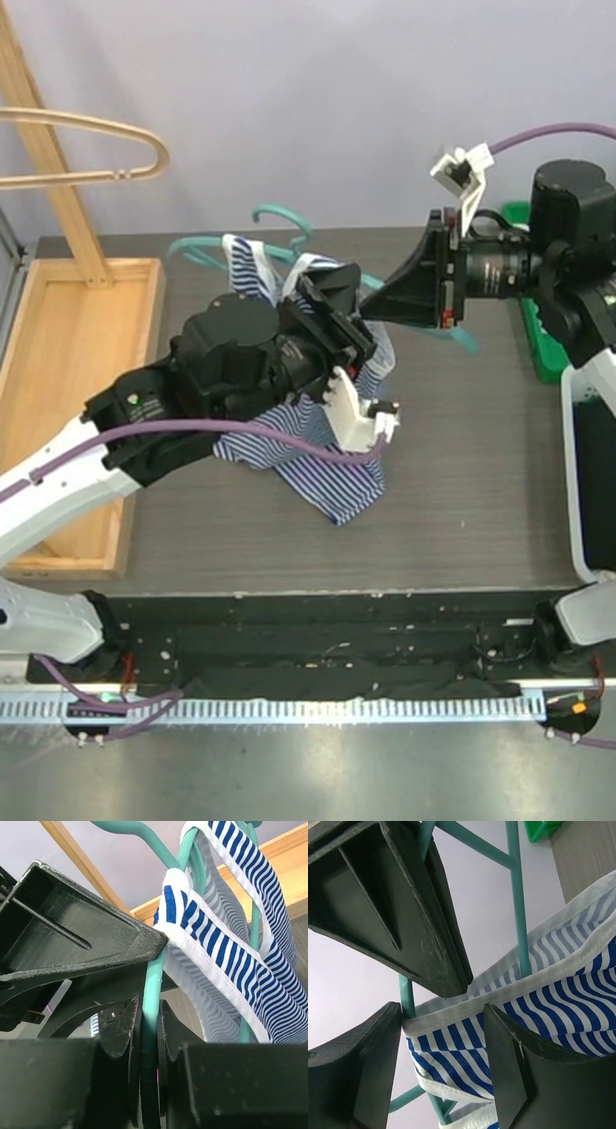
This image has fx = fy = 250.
The spot at (336, 1051) lies at roughly seven centimetres from the camera.
The image puts the spot at (491, 1070) at a depth of twelve centimetres.
Of the spot at (312, 1070) and the spot at (391, 868), the one nearer the lens is the spot at (312, 1070).
Of the spot at (329, 847) and the spot at (487, 1080), the one in front from the camera's view is the spot at (329, 847).
Seen from the camera, the spot at (389, 913) lies at a depth of eleven centimetres.
distance from the spot at (312, 1070) to the spot at (491, 1070) is roughly nine centimetres
